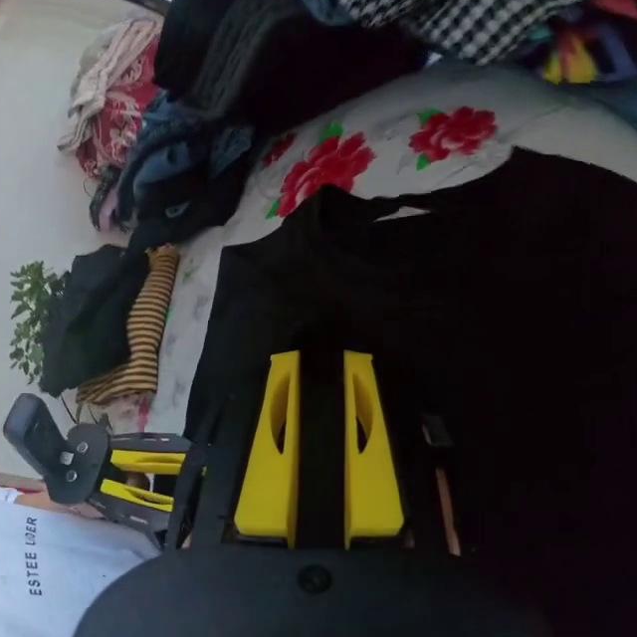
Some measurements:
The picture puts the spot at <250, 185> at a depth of 52 cm.
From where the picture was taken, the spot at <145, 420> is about 52 cm away.
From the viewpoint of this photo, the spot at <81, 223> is 106 cm away.
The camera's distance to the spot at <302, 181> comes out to 39 cm.
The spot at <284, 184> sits 42 cm from the camera.
